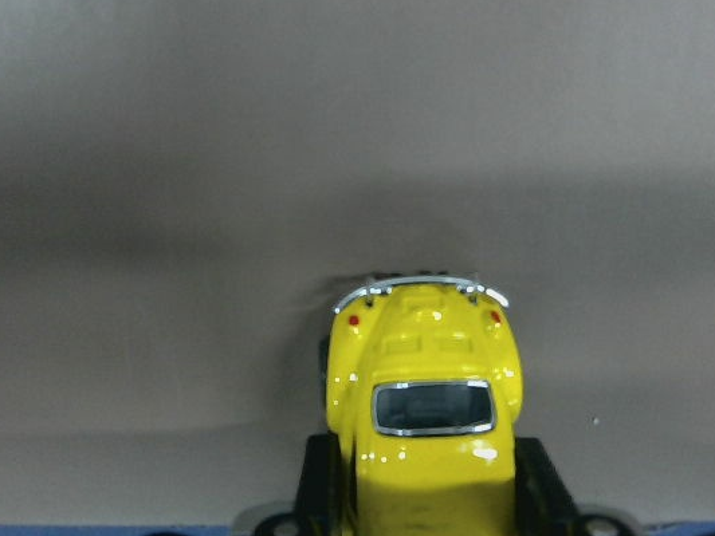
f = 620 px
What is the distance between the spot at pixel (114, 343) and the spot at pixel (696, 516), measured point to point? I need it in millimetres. 174 millimetres
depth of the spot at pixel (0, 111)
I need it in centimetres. 14.7 centimetres
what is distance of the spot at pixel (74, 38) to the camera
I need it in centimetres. 14.3 centimetres
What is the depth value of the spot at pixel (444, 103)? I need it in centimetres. 14.9 centimetres
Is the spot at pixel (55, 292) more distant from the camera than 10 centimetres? Yes
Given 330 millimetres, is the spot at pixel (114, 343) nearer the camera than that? Yes
